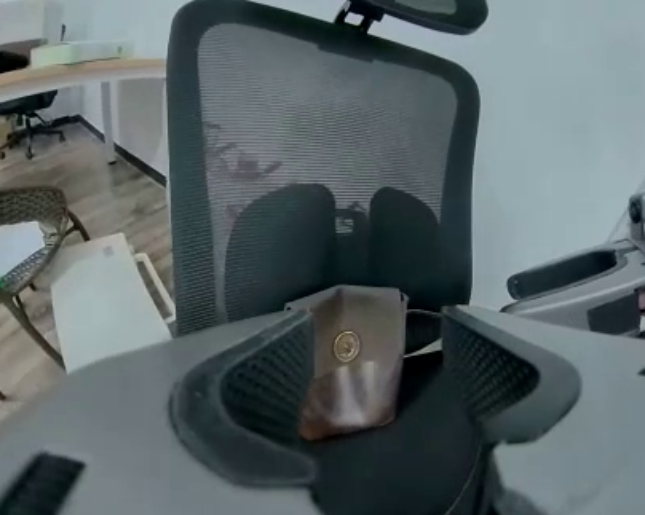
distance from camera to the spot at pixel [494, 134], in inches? 18.7 in.
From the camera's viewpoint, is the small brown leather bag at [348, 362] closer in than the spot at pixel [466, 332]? No.
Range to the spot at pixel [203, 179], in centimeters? 25.8 cm.
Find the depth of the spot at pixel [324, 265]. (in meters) 0.318 m.
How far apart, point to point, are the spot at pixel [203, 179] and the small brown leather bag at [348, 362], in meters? 0.283 m.
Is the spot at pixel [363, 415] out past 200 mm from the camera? Yes.
